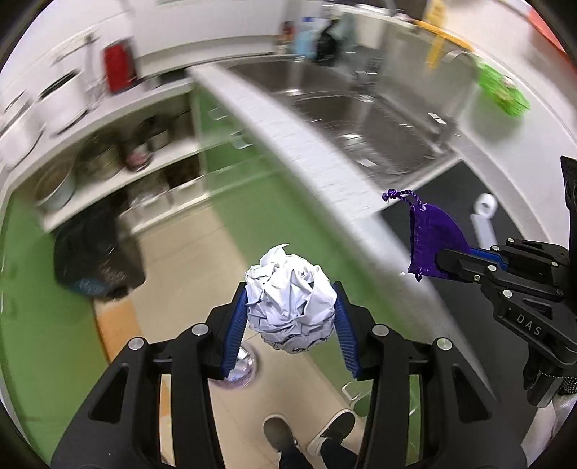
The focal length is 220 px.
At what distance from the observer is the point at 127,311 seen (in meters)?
0.869

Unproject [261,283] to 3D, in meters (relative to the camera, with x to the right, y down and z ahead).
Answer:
(-0.013, 0.024, 0.106)

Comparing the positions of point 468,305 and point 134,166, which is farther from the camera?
point 134,166

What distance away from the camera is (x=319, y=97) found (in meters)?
0.512

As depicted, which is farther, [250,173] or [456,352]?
[250,173]

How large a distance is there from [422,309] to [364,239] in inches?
4.63

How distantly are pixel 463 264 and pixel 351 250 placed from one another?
170mm

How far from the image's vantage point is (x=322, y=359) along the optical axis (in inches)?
29.47

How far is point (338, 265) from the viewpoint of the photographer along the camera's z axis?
13.70 inches

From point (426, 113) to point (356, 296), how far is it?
0.608 m

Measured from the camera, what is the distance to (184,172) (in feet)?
3.683

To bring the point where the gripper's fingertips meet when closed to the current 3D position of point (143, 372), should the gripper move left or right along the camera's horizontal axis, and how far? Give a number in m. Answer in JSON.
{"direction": "left", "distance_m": 0.046}

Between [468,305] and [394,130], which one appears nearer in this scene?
[468,305]

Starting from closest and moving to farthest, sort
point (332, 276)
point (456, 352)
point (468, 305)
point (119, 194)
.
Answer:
point (456, 352)
point (468, 305)
point (332, 276)
point (119, 194)

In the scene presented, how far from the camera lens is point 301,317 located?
95mm

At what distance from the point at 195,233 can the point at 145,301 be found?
1.543 feet

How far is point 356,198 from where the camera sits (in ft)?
0.989

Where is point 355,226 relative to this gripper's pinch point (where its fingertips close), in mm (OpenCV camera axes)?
(87, -45, 145)

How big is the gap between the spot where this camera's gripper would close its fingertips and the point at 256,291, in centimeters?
3.2

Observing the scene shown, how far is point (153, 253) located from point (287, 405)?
103.6cm

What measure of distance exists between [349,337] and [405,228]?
0.836 feet

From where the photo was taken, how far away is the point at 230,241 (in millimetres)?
1173

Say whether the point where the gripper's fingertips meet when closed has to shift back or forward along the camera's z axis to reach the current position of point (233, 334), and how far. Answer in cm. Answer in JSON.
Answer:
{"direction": "back", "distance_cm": 5.0}

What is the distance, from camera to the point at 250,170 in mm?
496

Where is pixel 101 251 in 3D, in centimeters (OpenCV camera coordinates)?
(-75.4, 7.0, 65.6)

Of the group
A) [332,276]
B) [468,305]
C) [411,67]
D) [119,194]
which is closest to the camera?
[468,305]

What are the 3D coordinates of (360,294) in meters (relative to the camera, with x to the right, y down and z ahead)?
(0.113, 0.095, 0.326)
